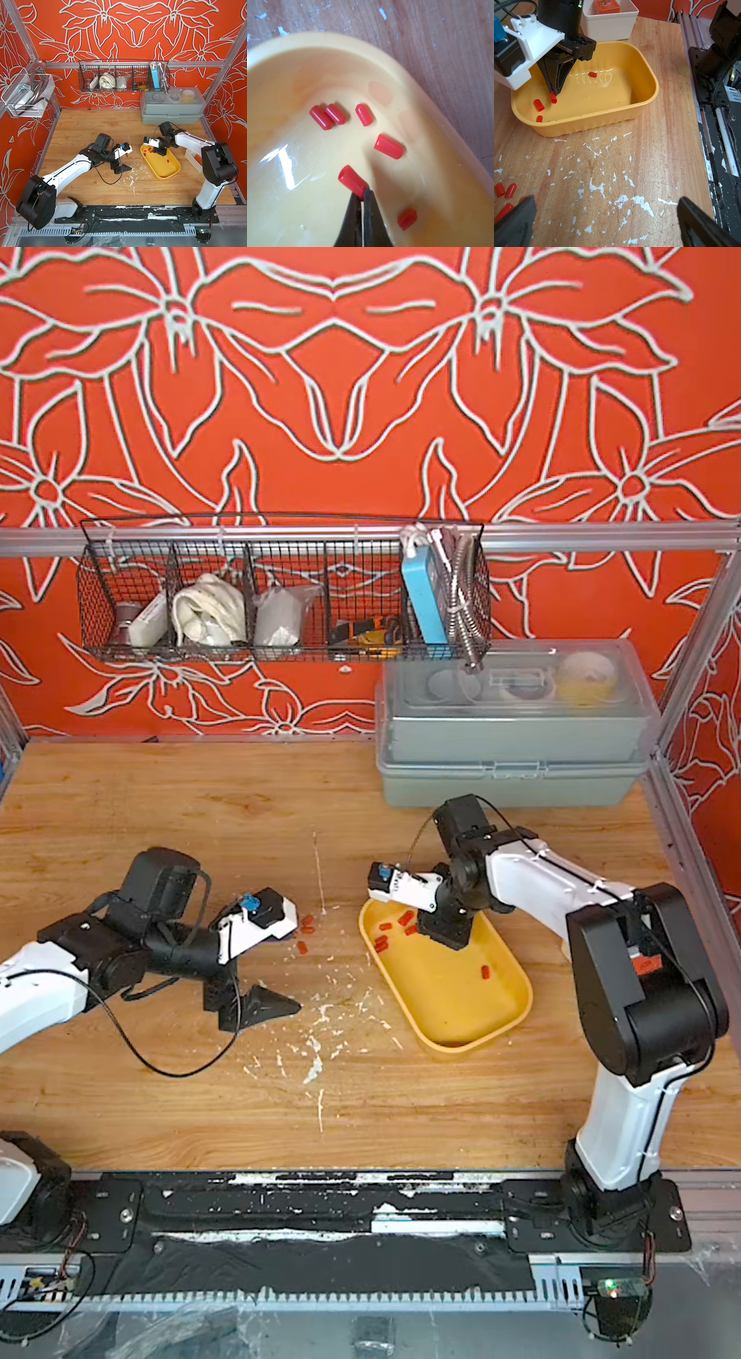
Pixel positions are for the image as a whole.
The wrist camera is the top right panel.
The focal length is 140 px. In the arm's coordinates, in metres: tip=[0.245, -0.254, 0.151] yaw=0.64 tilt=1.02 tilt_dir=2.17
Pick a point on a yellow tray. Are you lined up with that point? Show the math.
Yellow tray: at (585, 125)
Going straight down, the gripper lands at: (597, 210)
Error right in the image ≈ -0.025 m
Error up in the image ≈ 0.119 m
Image right, in the arm's axes = (cos(yaw), sin(yaw)) = (cos(0.64), sin(0.64)) = (0.802, 0.597)
Image up, in the arm's axes = (-sin(yaw), cos(yaw)) = (-0.597, 0.802)
Move = error right · image right + error up · image up = -0.025 · (0.802, 0.597) + 0.119 · (-0.597, 0.802) = (-0.091, 0.081) m
Target = tip + move = (0.245, -0.254) + (-0.091, 0.081) = (0.154, -0.173) m
Length of the move = √((-0.091)² + 0.081²) = 0.122 m
Lined up (within 0.02 m)? 0.122 ≥ 0.02, so no
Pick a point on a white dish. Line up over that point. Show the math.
White dish: at (610, 30)
Going straight down, the gripper lands at: (597, 210)
Error right in the image ≈ 0.026 m
Error up in the image ≈ 0.397 m
Image right, in the arm's axes = (cos(yaw), sin(yaw)) = (cos(0.64), sin(0.64)) = (0.802, 0.597)
Image up, in the arm's axes = (-sin(yaw), cos(yaw)) = (-0.597, 0.802)
Move = error right · image right + error up · image up = 0.026 · (0.802, 0.597) + 0.397 · (-0.597, 0.802) = (-0.216, 0.334) m
Target = tip + move = (0.245, -0.254) + (-0.216, 0.334) = (0.029, 0.080) m
Length of the move = √((-0.216)² + 0.334²) = 0.398 m
Lined up before moving (within 0.02 m)? 0.398 ≥ 0.02, so no
